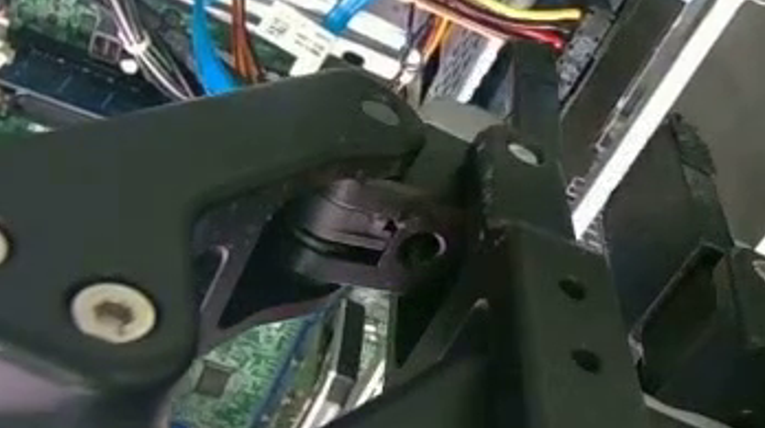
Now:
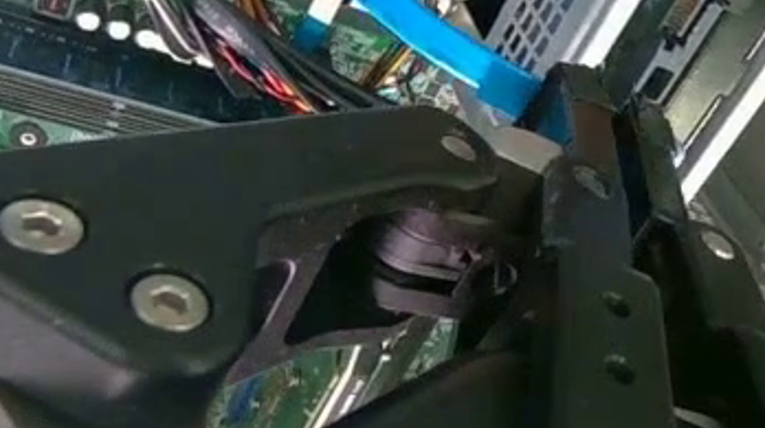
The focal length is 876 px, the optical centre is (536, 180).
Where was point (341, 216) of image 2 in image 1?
on the gripper
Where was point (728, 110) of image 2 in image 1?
[582, 192]
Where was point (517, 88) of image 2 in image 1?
hidden
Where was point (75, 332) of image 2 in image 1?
on the gripper
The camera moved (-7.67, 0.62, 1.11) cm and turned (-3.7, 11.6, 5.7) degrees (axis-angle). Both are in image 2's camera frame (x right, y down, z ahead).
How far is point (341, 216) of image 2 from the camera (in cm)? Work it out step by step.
Match in image 1: it moves with the camera, so can't triangulate
Estimated depth ≈ 9.4 cm
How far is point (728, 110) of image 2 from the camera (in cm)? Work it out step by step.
Match in image 1: (582, 192)
Lens distortion: small
With the camera's turn undone = (582, 192) rotated by (3.7, -11.6, -5.7) degrees = (402, 139)
Disparity in x = 402 - 728 = -326 px
Pixels from centre = 402 - 536 = -134 px
Depth = (focal length · move right - pixels from centre · move ahead) / disparity = (876 · (-7.67) - (-134) · 1.11) / (-326) = (-6718.92 - (-148.74)) / (-326) = -6570.18 / (-326) = 20.2 cm
